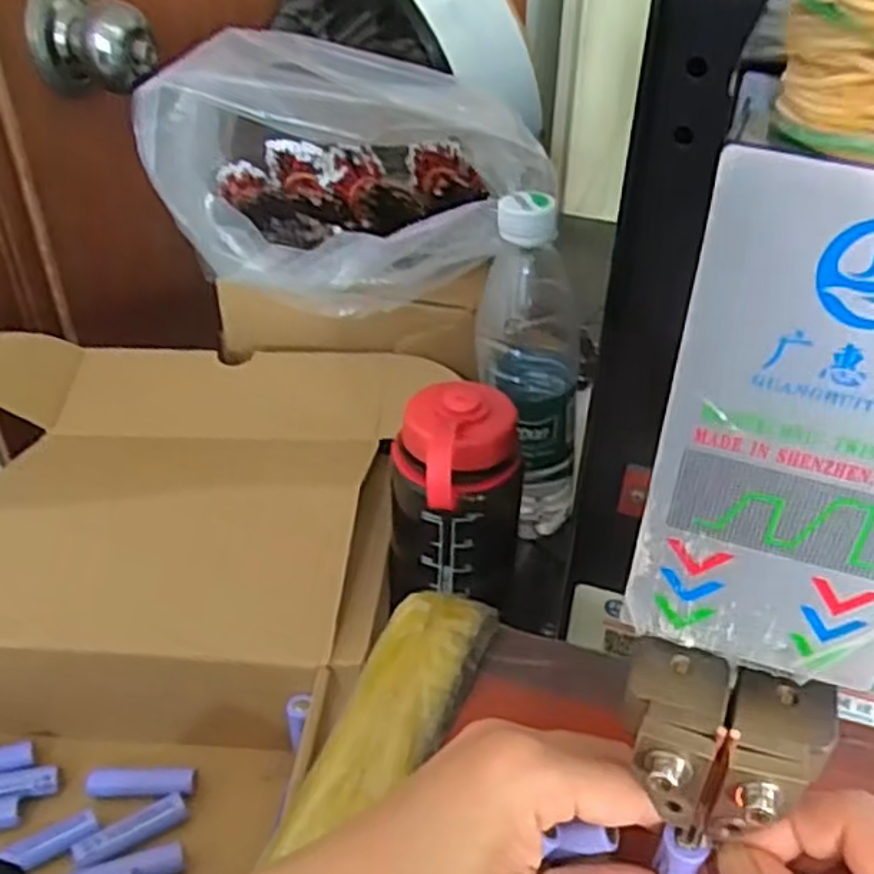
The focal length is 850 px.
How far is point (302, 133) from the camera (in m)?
0.468
